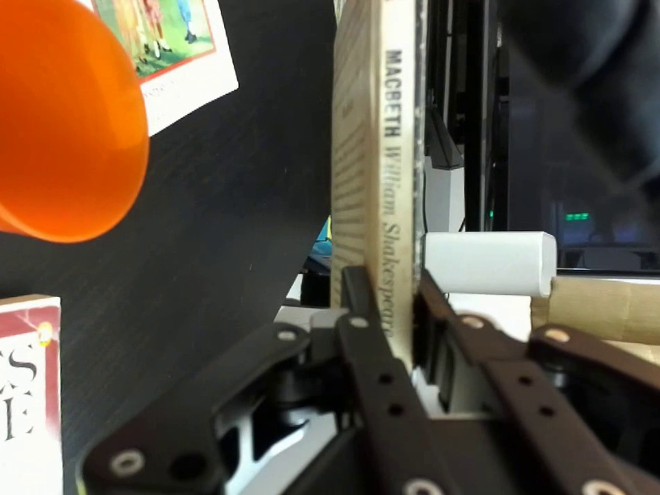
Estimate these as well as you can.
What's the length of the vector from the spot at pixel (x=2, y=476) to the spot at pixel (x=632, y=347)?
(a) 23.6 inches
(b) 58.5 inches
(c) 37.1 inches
a
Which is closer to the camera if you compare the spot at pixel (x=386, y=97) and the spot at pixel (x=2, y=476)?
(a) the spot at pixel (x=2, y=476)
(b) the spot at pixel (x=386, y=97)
b
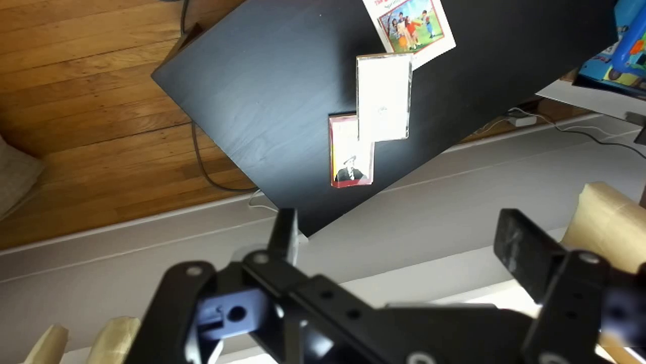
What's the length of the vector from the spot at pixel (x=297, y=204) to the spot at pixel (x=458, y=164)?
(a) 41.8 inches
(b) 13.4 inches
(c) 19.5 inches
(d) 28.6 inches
d
